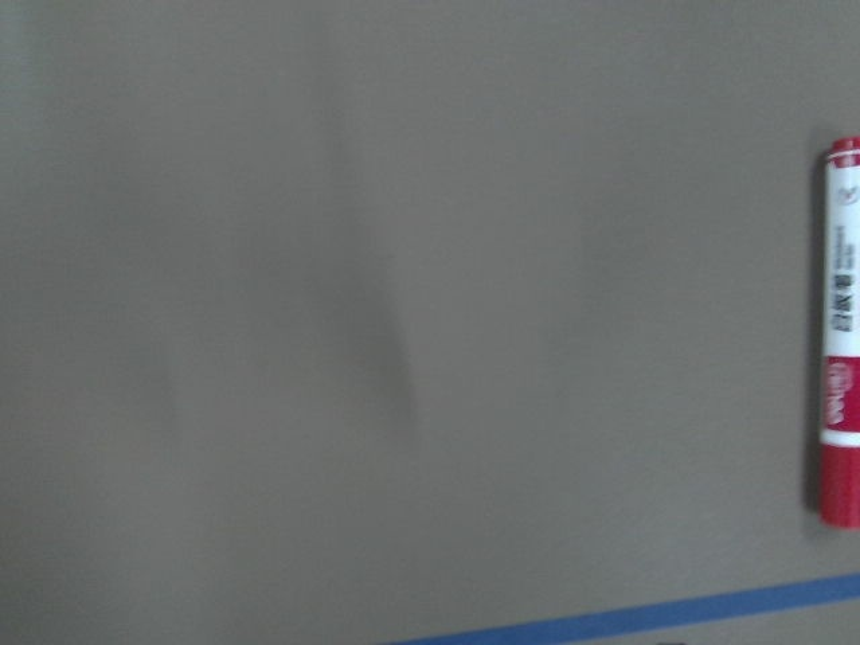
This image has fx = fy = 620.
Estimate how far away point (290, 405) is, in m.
0.233
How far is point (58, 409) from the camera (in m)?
0.231
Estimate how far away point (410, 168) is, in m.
0.230
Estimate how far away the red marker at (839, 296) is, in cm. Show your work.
Real size ≈ 14.6 cm
Opposite edges: (839, 140), (839, 527)
Size in pixels = 527 − 140 = 387 px
Depth = focal length × real size / size in pixels = 620 × 14.6 / 387 = 23.4 cm
